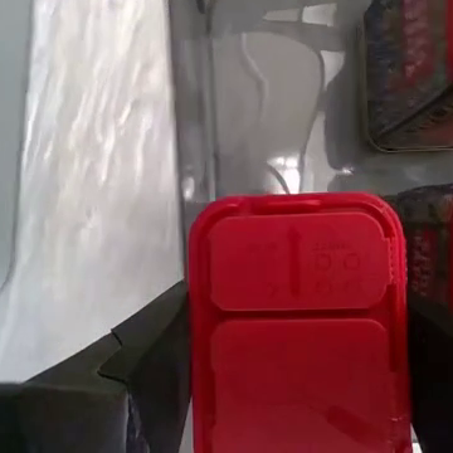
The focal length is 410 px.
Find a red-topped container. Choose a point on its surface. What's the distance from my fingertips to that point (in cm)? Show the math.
Where the fingertips would meet: at (289, 297), depth: about 10.9 cm
Red-topped container: at (298, 313), depth: about 8.4 cm
Forward = object depth - fingertip depth = 8.4 - 10.9 = -2.5 cm
Right of the fingertips: about 0.0 cm
Down from the fingertips: about -0.1 cm
Distance = sqrt(forward^2 + right^2 + down^2) = sqrt((-2.5)^2 + 0.0^2 + (-0.1)^2) = 2.5 cm
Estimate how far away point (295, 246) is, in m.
0.083
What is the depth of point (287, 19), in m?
0.189
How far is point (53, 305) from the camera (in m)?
0.183
